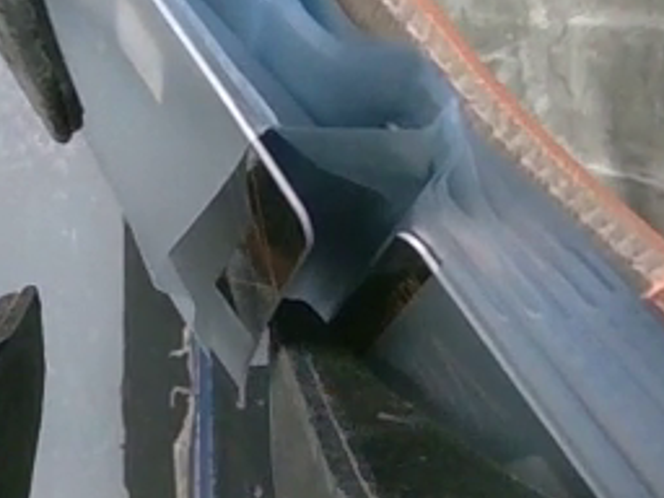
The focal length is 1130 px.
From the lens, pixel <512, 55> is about 24.7 cm away.
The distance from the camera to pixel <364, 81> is 9.3 cm.
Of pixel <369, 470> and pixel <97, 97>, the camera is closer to pixel <369, 470>.
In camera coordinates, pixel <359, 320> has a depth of 11.3 cm.
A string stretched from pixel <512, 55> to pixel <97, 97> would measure 13.5 cm.
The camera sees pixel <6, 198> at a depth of 51.2 cm.
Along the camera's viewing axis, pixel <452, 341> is 10.1 cm out.
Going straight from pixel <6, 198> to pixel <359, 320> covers 43.0 cm.
